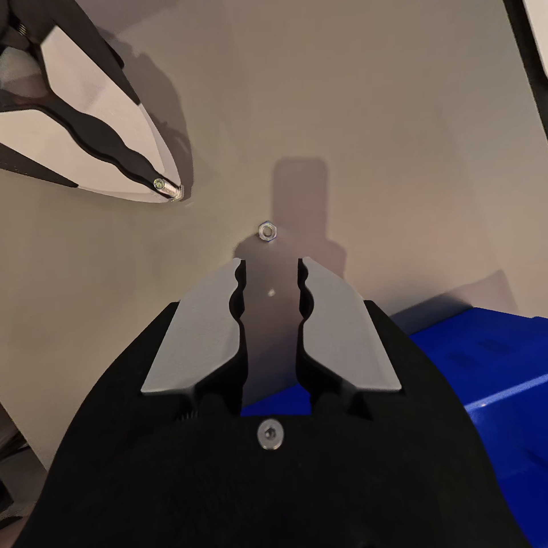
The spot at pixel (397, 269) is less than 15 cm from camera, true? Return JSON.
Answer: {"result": false}
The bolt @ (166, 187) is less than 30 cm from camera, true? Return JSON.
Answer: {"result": true}
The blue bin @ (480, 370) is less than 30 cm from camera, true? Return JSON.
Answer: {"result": true}
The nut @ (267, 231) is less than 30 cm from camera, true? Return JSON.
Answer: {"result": true}
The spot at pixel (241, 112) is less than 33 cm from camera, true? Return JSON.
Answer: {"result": true}
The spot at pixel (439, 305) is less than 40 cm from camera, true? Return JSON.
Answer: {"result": true}
